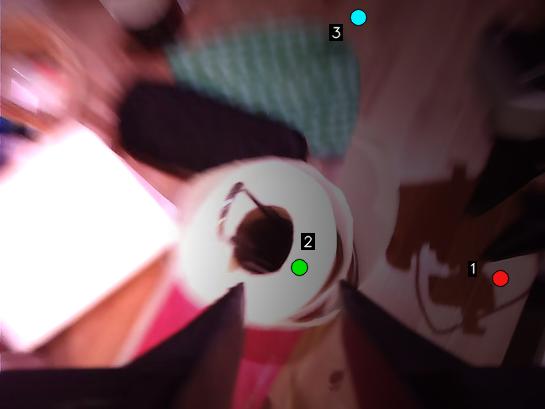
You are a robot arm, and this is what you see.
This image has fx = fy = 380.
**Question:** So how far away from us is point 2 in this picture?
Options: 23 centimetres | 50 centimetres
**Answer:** 23 centimetres

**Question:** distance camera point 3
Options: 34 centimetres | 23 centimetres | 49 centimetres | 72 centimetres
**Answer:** 49 centimetres

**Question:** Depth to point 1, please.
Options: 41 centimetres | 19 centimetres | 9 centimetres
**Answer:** 41 centimetres

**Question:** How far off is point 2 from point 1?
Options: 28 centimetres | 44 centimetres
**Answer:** 28 centimetres

